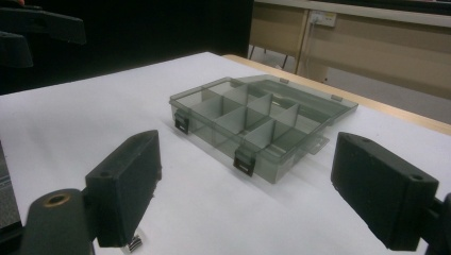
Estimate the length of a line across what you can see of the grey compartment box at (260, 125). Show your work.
Real size ≈ 23.2 cm
Opposite edges: (170, 96), (322, 145)
Apparent size = √((322 - 170)² + (145 - 96)²) = 160 px
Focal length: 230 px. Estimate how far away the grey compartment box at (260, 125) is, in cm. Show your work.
Distance = focal length · real size / apparent size = 230 · 23.2 / 160 = 33.4 cm
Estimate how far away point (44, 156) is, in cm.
28.7
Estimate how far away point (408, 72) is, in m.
1.241
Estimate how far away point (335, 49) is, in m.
1.535
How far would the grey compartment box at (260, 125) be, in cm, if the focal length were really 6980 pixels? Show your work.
Distance = focal length · real size / apparent size = 6980 · 23.2 / 160 = 1012.1 cm
